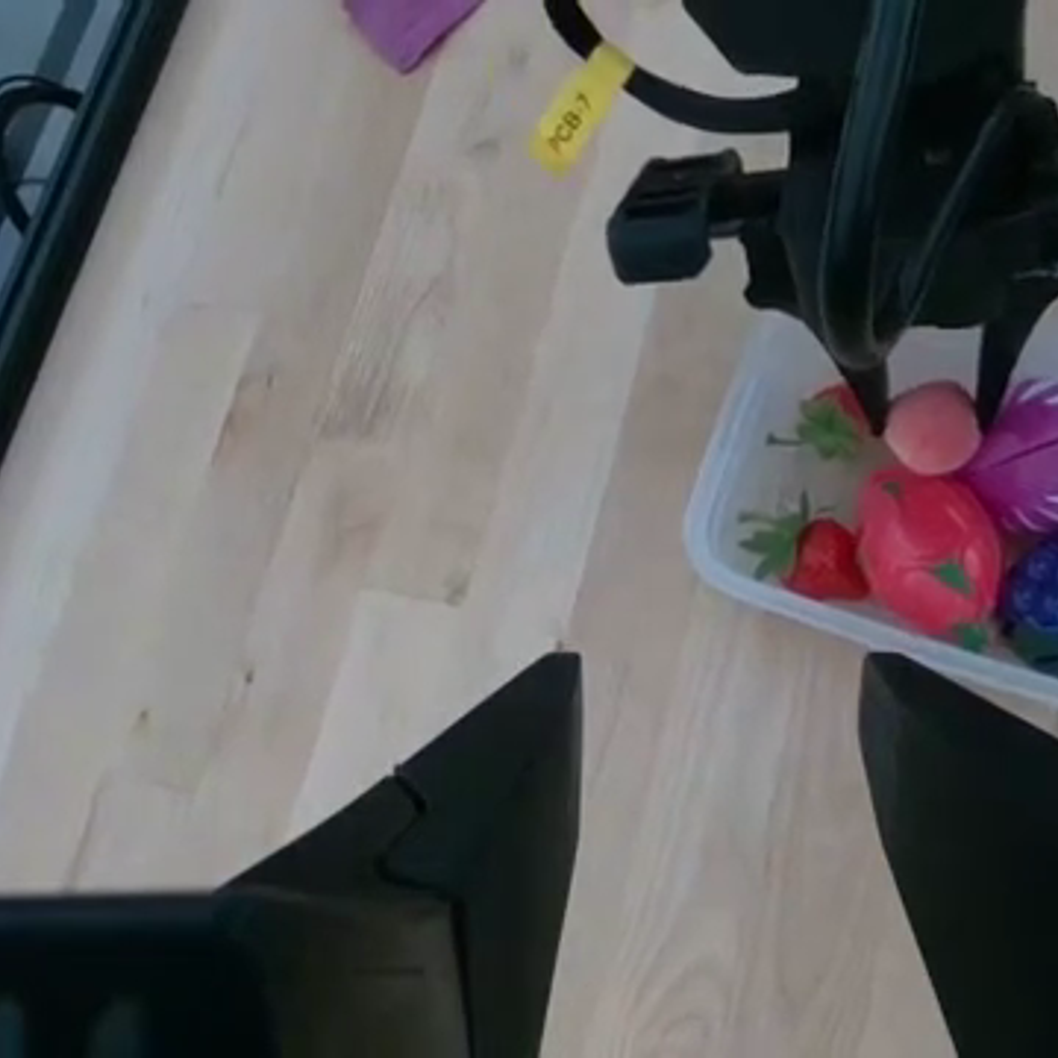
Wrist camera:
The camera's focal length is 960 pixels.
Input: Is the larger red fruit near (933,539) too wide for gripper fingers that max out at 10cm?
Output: Nope
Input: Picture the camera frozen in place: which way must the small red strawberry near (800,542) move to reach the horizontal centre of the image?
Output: Left
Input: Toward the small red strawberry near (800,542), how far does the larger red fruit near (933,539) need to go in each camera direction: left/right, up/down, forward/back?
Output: Left: 3.8cm, down: 0.1cm, forward: 3.6cm
